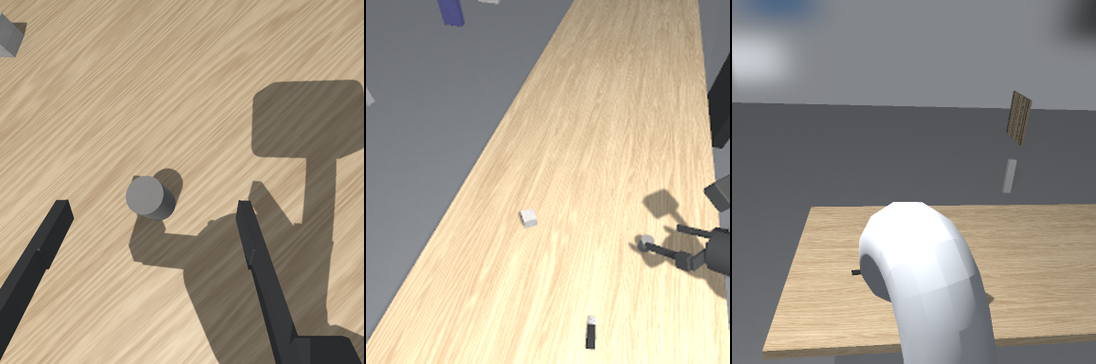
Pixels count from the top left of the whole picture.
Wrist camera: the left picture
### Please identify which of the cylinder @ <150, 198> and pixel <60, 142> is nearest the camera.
cylinder @ <150, 198>

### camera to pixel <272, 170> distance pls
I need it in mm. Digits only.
169

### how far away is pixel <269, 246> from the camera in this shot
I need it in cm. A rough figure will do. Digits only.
16

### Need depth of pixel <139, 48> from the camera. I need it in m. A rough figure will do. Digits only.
0.22

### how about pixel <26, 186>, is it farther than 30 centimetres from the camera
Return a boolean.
false

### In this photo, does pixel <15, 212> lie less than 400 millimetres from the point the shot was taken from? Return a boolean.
true

